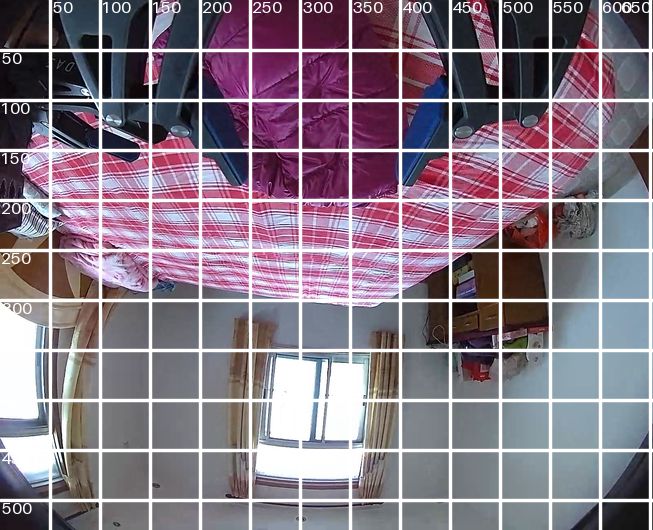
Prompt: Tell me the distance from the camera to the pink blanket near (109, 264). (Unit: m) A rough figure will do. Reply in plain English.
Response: That's 0.9 m.

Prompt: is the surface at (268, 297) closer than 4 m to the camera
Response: yes

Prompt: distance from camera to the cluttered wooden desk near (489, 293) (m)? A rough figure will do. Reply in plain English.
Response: Maybe 1.5 m.

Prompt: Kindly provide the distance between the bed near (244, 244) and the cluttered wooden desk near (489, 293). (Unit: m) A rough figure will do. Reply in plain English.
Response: Roughly 1.6 m.

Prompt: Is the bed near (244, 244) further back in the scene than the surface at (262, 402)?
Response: no

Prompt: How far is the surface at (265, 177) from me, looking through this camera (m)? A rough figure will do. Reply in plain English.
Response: Close to 0.3 m.

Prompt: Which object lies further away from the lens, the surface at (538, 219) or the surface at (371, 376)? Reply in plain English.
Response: My answer is the surface at (371, 376).

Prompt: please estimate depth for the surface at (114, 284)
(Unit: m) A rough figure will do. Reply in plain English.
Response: Maybe 1.2 m.

